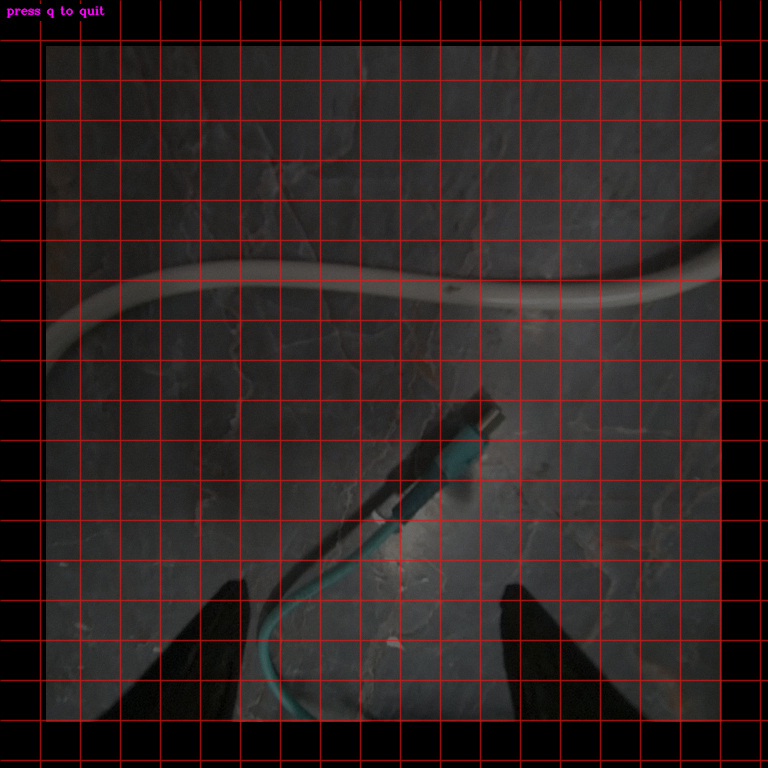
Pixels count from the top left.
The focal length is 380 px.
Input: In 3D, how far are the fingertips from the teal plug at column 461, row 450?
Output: About 1.6 inches.
